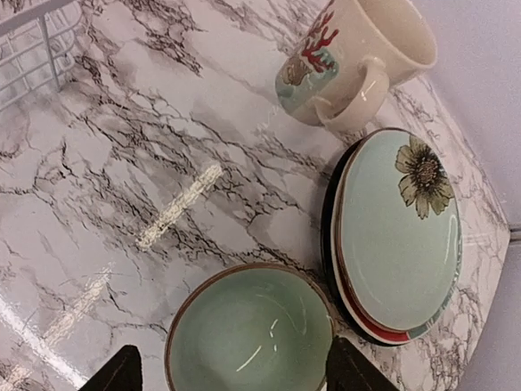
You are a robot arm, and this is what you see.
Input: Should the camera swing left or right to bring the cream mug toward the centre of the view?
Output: right
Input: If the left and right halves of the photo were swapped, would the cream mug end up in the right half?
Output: no
